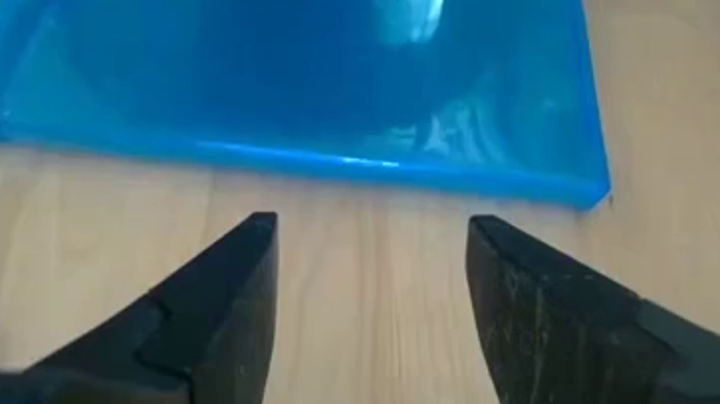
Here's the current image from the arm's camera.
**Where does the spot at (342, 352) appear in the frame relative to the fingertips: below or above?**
below

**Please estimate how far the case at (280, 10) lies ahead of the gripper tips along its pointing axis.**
0.106 meters

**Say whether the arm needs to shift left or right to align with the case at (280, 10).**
left

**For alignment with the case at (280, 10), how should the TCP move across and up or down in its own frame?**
left: 0.023 meters; up: 0.025 meters

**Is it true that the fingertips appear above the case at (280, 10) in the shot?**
no

